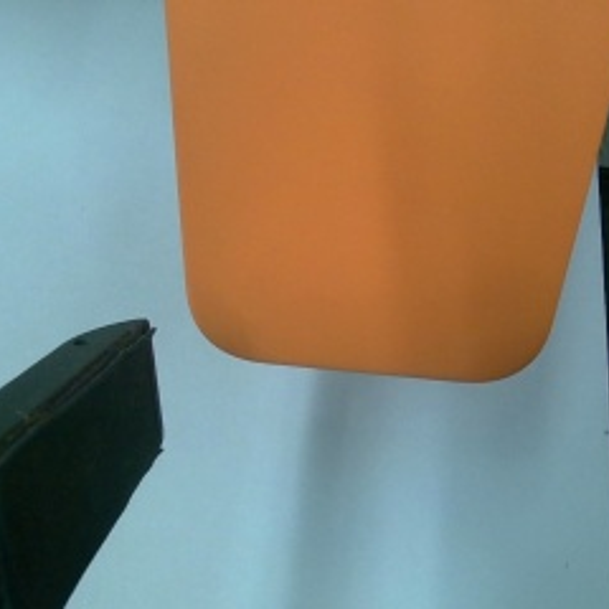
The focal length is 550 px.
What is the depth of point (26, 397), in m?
0.069
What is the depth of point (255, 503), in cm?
17.1
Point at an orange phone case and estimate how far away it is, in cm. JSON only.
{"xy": [389, 120], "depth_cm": 8.1}
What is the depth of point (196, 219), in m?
0.090
